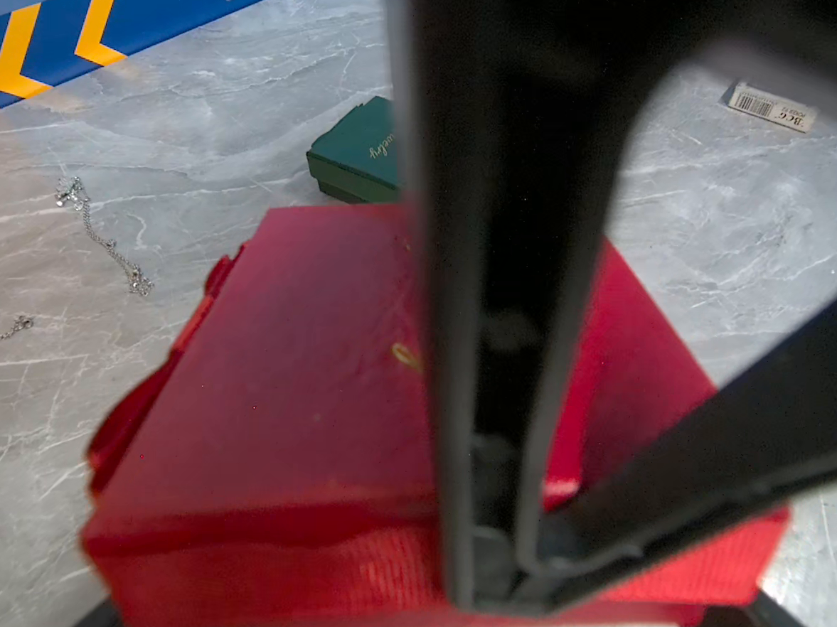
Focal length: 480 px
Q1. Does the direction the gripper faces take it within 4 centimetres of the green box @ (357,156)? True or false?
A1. False.

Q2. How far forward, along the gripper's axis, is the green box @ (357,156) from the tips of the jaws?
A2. 27.5 centimetres.

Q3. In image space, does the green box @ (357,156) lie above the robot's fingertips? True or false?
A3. True.

